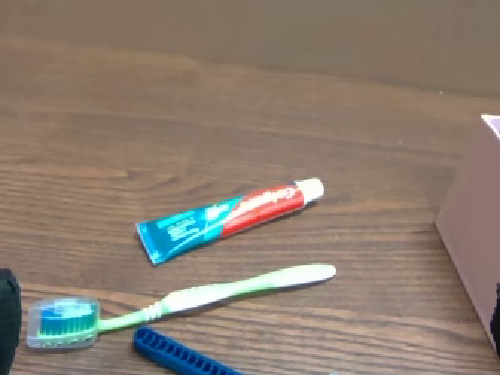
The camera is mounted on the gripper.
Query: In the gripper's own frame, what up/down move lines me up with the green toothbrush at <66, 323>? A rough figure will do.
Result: down: 13 cm
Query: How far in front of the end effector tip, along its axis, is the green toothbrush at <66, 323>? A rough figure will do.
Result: 11 cm
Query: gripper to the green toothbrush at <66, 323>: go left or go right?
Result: left
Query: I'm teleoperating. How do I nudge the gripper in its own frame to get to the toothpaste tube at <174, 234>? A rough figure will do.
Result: left: 6 cm, down: 14 cm, forward: 19 cm
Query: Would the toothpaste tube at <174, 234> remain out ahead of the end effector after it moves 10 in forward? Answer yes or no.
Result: no
